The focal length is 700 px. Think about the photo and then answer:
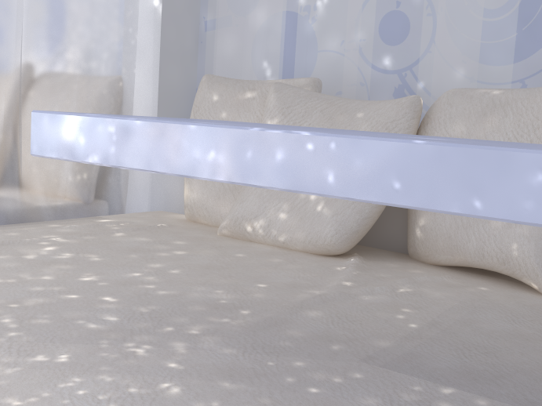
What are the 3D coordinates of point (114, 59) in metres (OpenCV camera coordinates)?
(-0.55, -0.51, 2.50)

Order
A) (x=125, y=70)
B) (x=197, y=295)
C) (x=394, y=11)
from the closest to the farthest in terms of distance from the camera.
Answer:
(x=197, y=295) → (x=394, y=11) → (x=125, y=70)

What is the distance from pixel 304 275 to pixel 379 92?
2.88 ft

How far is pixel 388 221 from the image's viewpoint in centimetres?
204

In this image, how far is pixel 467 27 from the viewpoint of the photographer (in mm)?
2061

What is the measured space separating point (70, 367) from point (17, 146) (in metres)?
1.42

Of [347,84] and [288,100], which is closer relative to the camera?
[288,100]

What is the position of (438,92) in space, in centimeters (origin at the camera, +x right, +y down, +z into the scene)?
(52, -35, 213)

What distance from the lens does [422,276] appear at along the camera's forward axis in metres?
1.65

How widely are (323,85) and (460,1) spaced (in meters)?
0.55

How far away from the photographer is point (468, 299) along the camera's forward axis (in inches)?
56.2

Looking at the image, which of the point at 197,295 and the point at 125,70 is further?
the point at 125,70

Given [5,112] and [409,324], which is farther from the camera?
[5,112]

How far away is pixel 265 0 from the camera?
251 centimetres

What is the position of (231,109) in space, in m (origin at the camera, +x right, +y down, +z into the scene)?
(-0.13, -0.31, 2.28)

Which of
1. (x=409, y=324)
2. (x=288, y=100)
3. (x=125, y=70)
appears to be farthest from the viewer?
(x=125, y=70)

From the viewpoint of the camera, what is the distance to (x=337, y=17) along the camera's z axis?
2335 mm

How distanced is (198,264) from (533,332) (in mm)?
791

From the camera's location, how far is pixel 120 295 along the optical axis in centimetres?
135

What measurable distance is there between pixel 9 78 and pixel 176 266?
95cm

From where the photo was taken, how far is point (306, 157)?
732 millimetres

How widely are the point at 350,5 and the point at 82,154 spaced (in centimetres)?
156

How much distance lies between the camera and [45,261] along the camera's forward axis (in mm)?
1627
